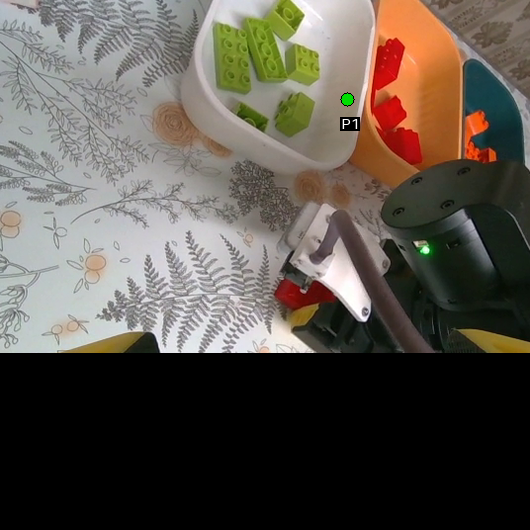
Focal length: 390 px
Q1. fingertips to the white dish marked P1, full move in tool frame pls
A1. 0.049 m to the right, 0.001 m up and 0.327 m forward from the fingertips.

